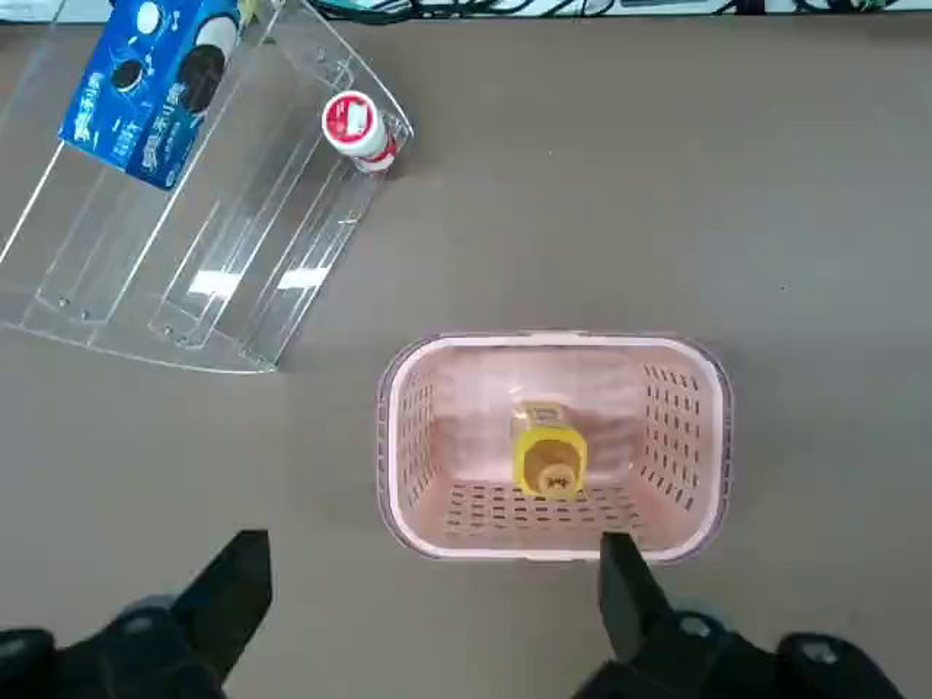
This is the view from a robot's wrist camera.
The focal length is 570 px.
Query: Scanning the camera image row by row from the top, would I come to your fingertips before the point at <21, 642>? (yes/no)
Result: Yes.
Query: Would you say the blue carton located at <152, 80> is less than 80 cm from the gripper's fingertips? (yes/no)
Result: Yes.
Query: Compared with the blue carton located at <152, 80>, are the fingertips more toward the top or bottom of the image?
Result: Bottom.
